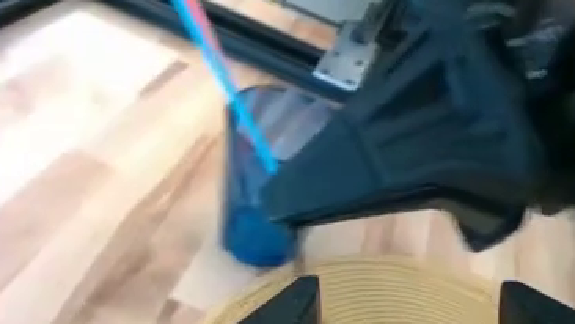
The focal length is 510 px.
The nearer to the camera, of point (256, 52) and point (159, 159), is point (159, 159).
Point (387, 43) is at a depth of 585 mm.
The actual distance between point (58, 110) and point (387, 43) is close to 339 mm.
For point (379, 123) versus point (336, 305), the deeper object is point (336, 305).
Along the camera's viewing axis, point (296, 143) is 392 mm out.
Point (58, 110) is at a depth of 474 mm.
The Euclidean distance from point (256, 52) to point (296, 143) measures 251 mm.
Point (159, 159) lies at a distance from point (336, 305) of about 199 mm.
